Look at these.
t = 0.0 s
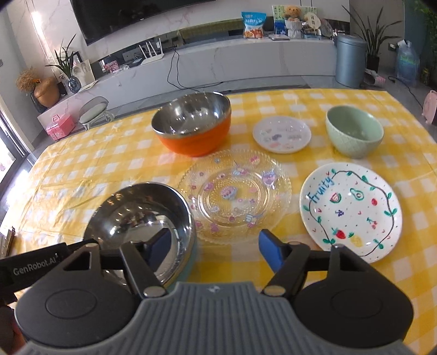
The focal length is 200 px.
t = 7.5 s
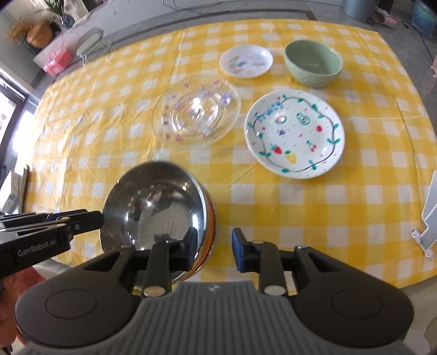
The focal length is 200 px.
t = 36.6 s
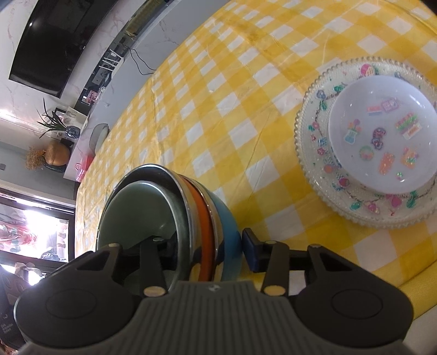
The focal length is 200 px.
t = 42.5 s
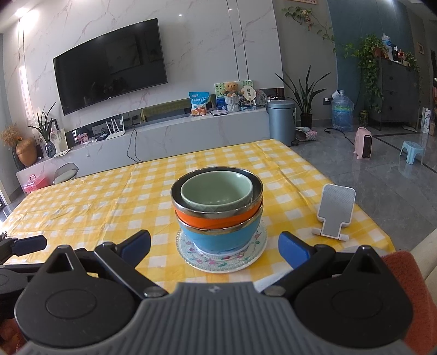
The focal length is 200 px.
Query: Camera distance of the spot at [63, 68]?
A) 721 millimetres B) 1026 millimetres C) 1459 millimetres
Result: C
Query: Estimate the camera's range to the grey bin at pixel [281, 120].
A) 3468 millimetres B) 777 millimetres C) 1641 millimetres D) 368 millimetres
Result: C
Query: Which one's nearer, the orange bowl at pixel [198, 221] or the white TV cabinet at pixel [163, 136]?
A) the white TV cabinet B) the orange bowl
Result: B
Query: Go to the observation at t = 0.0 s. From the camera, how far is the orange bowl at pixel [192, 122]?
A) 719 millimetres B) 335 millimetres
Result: B
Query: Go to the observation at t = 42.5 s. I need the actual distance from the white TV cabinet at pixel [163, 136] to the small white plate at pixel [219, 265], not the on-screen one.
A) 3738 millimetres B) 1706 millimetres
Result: B
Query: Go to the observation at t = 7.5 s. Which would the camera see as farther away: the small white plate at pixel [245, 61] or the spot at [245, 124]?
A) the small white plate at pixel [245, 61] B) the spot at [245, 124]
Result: A
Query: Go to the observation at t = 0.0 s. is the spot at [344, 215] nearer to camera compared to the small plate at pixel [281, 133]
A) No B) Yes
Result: B
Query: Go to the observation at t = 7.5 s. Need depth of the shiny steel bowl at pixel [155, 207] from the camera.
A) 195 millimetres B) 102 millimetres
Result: A
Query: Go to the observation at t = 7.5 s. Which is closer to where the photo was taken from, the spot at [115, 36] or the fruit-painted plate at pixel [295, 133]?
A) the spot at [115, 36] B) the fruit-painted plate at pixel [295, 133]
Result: B
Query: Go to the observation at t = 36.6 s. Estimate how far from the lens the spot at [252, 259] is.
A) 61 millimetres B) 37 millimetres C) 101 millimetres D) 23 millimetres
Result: C
